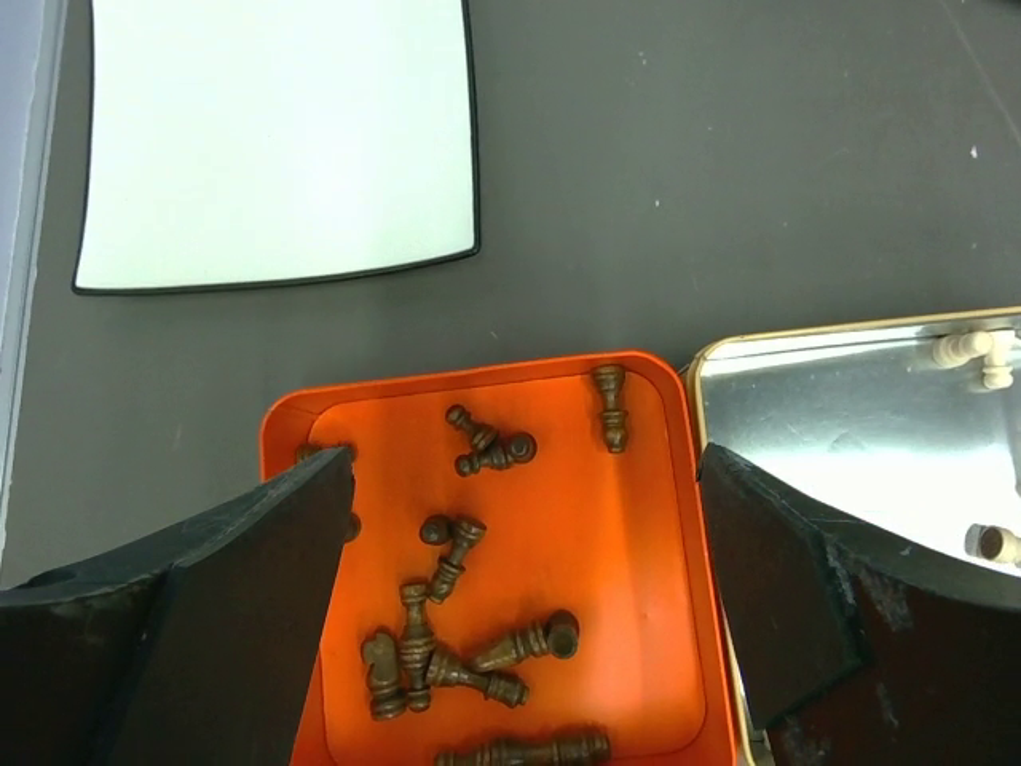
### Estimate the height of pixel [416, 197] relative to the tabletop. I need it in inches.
0.7 inches

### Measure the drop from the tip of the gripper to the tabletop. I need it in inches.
6.6 inches

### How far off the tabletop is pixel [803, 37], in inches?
0.0 inches

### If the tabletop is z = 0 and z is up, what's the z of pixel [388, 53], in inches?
0.6 inches

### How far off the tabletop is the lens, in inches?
12.5 inches

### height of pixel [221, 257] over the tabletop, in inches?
0.6 inches

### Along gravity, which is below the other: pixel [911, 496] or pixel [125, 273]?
pixel [911, 496]

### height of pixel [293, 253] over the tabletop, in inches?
0.6 inches

